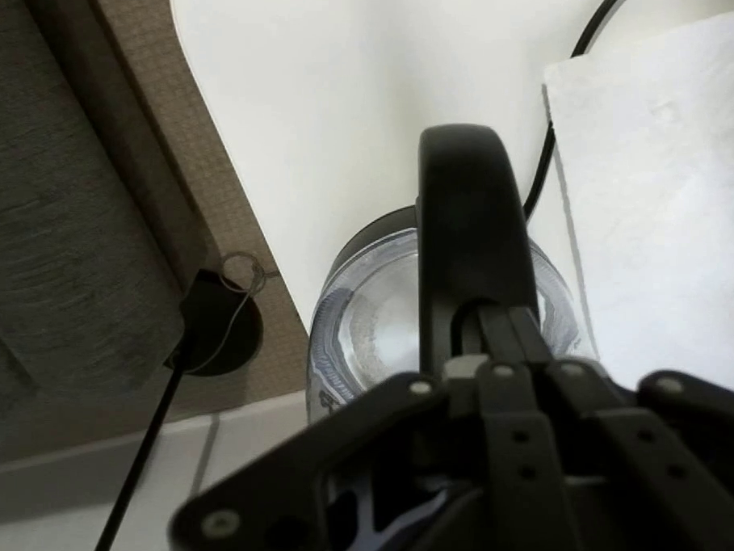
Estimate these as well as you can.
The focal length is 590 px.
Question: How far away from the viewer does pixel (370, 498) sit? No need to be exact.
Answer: about 106 mm

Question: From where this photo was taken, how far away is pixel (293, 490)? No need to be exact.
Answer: about 92 mm

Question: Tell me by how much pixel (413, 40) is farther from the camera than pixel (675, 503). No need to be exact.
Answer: about 233 mm

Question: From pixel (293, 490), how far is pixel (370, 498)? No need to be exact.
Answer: about 20 mm

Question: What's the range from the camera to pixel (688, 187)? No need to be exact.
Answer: about 333 mm

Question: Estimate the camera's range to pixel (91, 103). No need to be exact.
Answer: about 847 mm

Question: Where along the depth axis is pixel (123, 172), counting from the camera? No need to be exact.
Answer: about 899 mm

